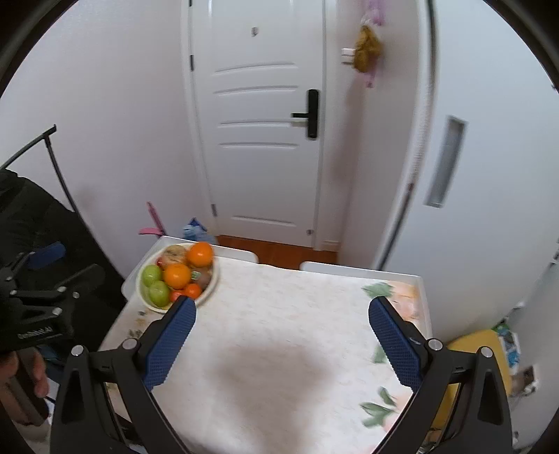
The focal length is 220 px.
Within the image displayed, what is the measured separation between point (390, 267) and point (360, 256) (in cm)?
21.2

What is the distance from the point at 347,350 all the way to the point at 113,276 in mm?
774

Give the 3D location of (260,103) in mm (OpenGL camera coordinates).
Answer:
(-108, 735, -1005)

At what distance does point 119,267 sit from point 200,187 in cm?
81.9

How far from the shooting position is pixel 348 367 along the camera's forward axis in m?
0.305

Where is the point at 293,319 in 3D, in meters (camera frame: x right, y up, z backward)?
(0.024, -0.155, -0.386)

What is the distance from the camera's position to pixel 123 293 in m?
0.387

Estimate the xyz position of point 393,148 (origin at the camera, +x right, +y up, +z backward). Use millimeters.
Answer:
(256, 203, -409)

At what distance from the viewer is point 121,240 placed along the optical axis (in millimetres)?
802

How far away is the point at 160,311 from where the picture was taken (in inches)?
13.94

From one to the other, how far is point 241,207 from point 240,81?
858 mm

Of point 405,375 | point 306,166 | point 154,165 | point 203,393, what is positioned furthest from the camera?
point 306,166

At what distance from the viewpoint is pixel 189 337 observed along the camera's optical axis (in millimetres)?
350

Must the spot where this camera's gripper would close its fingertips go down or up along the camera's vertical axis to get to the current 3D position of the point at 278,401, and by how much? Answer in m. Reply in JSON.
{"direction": "down", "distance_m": 0.221}

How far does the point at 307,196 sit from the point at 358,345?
1093 millimetres

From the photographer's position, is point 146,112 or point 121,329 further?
point 146,112

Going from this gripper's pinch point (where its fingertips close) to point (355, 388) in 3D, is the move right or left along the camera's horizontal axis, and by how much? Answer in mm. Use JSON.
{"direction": "right", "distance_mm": 123}

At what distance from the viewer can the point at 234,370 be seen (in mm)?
306

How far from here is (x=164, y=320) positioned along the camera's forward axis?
0.081 m

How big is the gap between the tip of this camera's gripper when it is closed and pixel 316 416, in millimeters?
271

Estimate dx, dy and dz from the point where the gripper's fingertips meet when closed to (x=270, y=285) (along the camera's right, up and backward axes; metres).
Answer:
(-0.023, -0.065, -0.318)

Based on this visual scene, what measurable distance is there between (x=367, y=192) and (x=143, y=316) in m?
0.765

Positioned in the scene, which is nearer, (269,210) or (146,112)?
(146,112)

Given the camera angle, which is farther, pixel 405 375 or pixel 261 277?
pixel 261 277

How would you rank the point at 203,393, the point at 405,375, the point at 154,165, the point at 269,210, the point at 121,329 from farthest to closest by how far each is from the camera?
the point at 269,210 → the point at 154,165 → the point at 121,329 → the point at 203,393 → the point at 405,375

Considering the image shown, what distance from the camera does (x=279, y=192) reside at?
1355 mm

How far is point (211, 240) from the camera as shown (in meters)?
1.149
